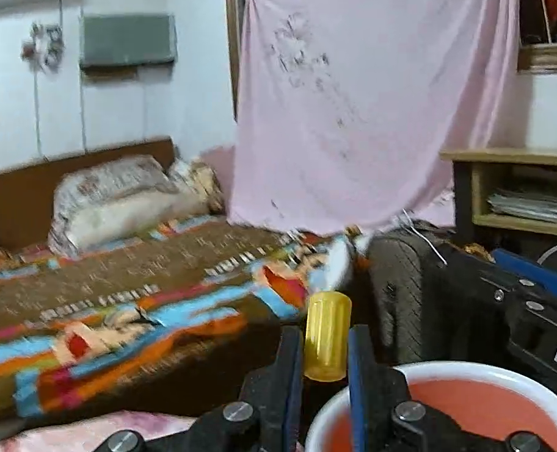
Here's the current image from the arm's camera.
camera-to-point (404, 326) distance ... 88 centimetres.
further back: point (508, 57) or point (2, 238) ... Point (2, 238).
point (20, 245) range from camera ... 198 centimetres.
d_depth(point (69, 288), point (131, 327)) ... 37 centimetres.
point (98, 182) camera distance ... 200 centimetres.
